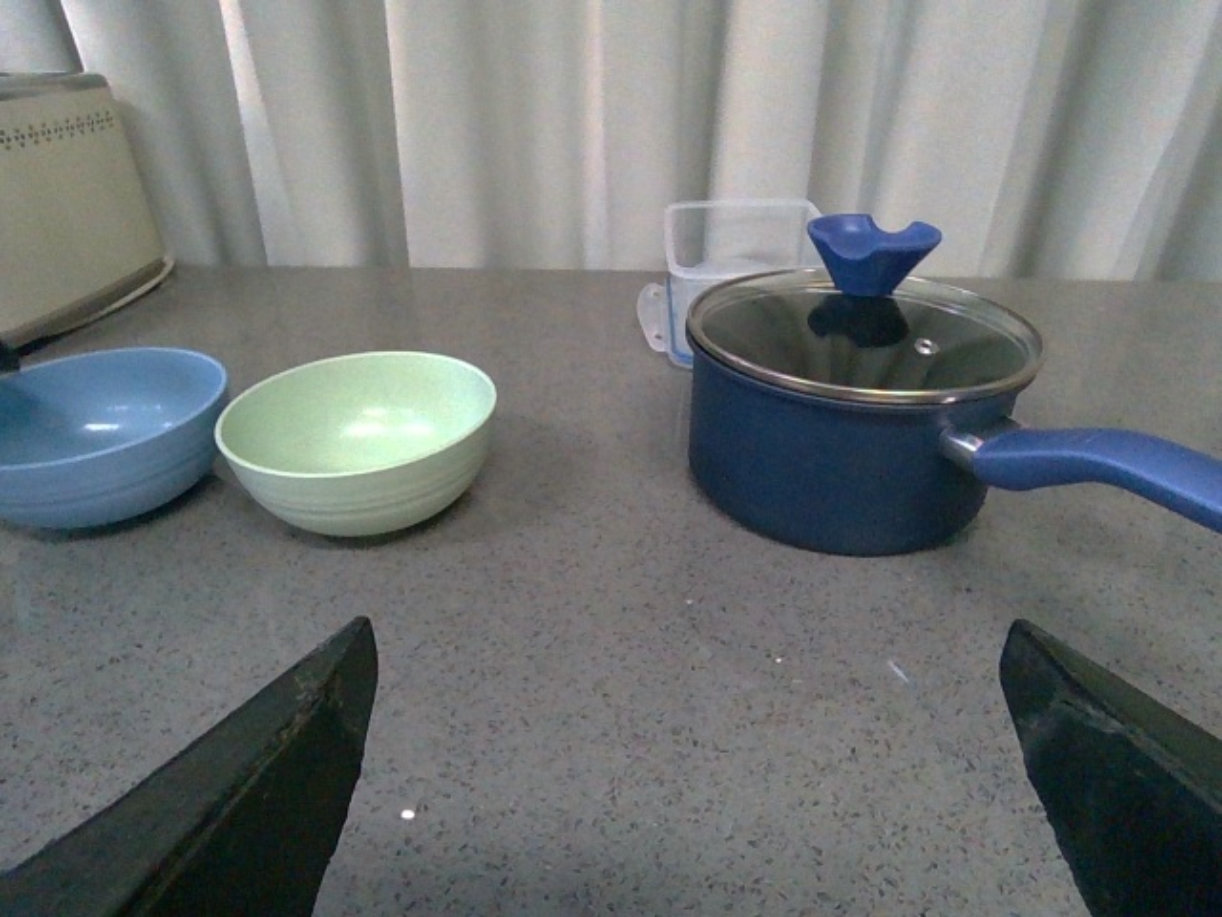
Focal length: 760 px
1. will need to grip the green bowl located at x=358, y=444, how wide is it
Give it in inches.
4.9 inches.
2. Is the blue bowl located at x=107, y=428 farther from the camera than the cream toaster located at x=83, y=249, or is it the other way around?
The cream toaster.
3. depth of the green bowl located at x=358, y=444
Give it in inches.
16.6 inches.
